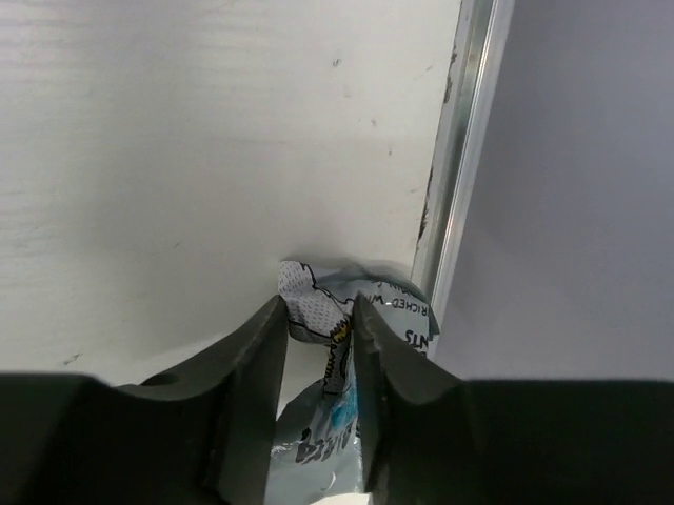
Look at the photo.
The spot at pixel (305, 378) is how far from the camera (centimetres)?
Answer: 17.2
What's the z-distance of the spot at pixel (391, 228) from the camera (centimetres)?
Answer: 15.5
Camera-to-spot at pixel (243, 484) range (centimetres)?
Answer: 7.9
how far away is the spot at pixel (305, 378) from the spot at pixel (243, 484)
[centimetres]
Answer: 9.4
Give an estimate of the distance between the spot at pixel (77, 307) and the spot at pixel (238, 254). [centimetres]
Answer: 4.9
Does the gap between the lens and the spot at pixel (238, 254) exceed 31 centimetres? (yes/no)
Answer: No.
